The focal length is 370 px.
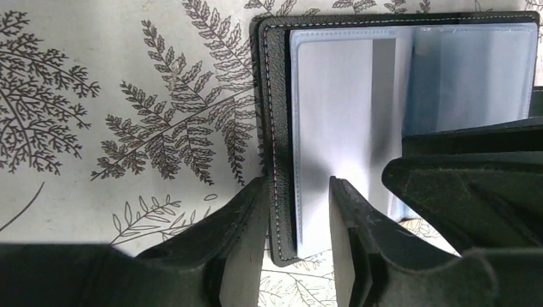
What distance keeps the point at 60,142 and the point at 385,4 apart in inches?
5.24

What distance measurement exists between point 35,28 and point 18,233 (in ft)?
0.21

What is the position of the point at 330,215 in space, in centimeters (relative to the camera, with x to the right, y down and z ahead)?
(2.4, 2.5, 14.7)

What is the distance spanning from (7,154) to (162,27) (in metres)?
0.06

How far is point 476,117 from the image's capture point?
0.17 meters

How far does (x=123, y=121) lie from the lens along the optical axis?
12.6cm

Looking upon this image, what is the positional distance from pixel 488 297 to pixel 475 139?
139 millimetres

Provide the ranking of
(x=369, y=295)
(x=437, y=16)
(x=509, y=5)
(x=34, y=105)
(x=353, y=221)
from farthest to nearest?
(x=509, y=5) > (x=437, y=16) > (x=34, y=105) > (x=353, y=221) > (x=369, y=295)

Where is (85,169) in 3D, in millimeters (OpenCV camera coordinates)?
(-60, 5, 126)

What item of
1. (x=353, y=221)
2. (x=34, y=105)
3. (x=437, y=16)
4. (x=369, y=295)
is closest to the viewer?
(x=369, y=295)

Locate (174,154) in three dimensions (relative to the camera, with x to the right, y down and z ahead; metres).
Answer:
(-0.034, 0.000, 0.136)

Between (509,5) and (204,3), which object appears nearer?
(204,3)

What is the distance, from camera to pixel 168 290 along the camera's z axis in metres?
0.05

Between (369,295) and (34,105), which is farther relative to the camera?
(34,105)

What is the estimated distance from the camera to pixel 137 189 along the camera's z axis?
135 mm

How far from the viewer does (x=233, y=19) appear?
0.426 feet

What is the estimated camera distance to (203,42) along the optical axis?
12.8cm

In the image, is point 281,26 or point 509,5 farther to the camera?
point 509,5

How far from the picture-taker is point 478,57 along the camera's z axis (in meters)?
0.17

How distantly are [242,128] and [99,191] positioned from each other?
0.05 m

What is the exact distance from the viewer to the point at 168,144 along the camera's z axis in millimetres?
134

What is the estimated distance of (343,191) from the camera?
12.1 cm

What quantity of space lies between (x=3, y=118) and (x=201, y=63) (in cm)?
6.0
